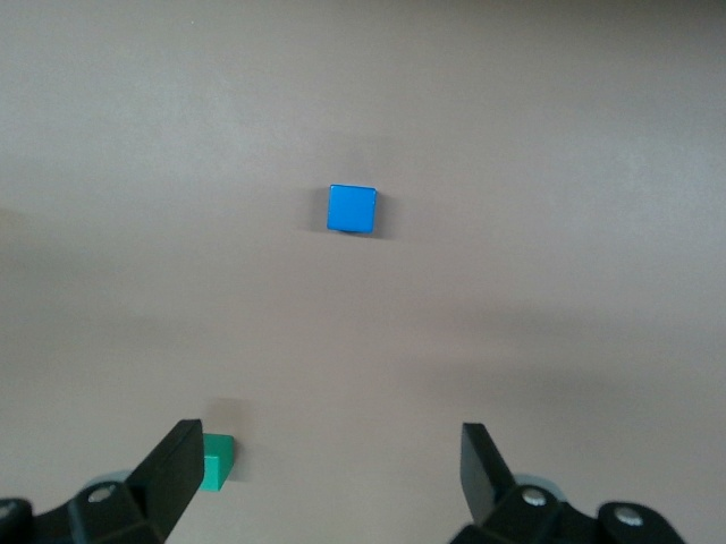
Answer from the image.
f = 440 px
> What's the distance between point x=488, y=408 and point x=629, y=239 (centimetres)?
Roughly 27.0 centimetres
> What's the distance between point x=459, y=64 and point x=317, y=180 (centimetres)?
Roughly 21.1 centimetres
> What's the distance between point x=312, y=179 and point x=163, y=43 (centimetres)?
Roughly 23.1 centimetres
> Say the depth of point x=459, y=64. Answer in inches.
Roughly 19.6 inches
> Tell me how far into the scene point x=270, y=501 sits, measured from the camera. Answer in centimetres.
Roughly 59.7 centimetres
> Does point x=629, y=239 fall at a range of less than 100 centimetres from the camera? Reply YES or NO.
YES
